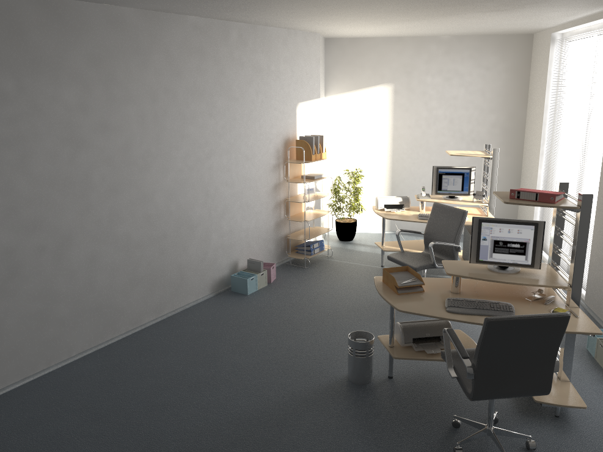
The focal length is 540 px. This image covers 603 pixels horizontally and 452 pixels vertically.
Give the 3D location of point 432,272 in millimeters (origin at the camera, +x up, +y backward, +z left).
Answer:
(-584, -6863, -1664)

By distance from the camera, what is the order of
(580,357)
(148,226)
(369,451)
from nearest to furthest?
1. (369,451)
2. (580,357)
3. (148,226)

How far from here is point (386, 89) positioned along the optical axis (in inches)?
322

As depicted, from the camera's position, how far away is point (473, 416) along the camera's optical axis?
12.7 ft

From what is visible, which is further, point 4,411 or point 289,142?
point 289,142

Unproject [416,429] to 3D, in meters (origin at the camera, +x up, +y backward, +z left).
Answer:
(-1.40, -3.73, -0.79)

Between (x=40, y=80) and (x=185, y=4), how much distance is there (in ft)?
4.46

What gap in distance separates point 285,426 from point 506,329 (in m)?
1.69

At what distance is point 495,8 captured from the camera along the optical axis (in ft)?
16.6

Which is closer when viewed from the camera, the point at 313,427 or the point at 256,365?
the point at 313,427

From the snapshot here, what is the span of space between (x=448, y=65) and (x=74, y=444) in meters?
6.87

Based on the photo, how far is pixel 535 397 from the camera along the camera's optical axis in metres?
3.86

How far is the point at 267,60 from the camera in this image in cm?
647

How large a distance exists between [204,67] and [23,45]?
1.92m

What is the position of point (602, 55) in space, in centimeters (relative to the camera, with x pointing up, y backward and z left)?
(185, -586, -327)

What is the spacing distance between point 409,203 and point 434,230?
3.94 feet

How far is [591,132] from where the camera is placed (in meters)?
5.84

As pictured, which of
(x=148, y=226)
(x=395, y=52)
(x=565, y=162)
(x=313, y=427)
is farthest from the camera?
(x=395, y=52)

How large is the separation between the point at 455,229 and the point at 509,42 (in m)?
3.76

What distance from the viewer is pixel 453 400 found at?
408 centimetres

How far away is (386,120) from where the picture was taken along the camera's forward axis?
8282mm

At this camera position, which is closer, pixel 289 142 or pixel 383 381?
pixel 383 381

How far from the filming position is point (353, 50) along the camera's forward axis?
8088 mm
